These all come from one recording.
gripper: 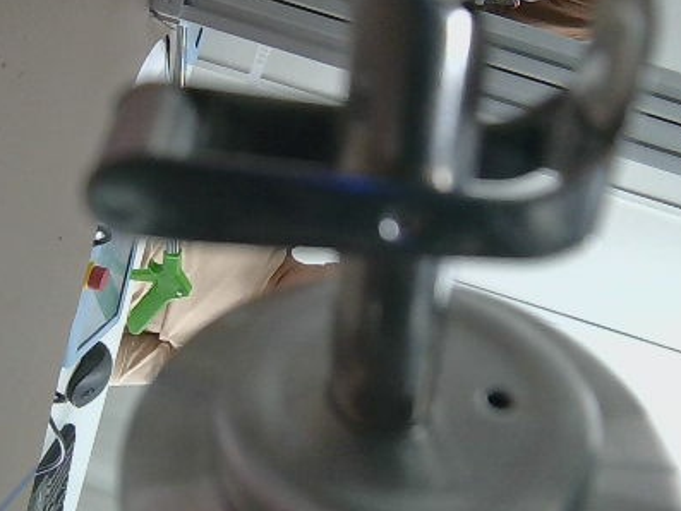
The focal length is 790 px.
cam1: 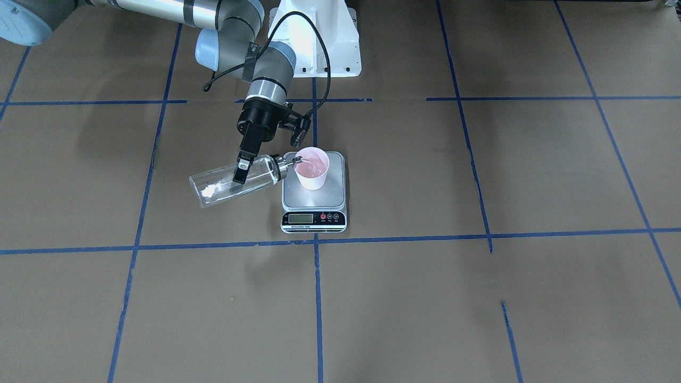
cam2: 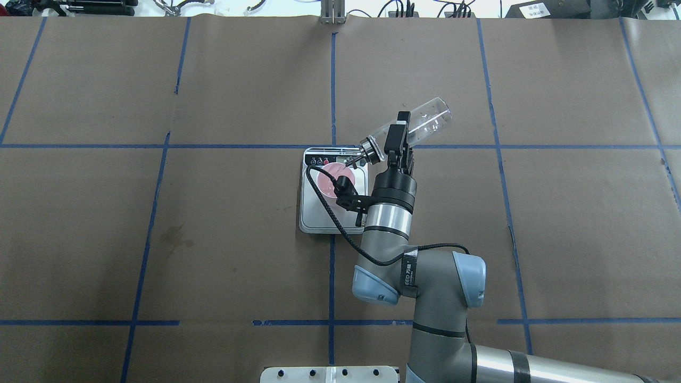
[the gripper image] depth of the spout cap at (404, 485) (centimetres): 12.9
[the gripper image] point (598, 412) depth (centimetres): 14.4
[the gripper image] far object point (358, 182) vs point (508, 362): point (508, 362)
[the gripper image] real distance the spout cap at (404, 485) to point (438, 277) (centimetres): 3.4
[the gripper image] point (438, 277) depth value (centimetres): 12.8
